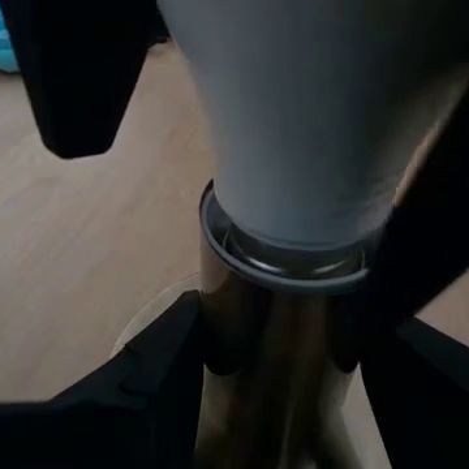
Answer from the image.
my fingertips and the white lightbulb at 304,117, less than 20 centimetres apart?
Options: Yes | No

Yes

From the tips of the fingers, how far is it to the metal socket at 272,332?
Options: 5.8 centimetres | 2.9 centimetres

2.9 centimetres

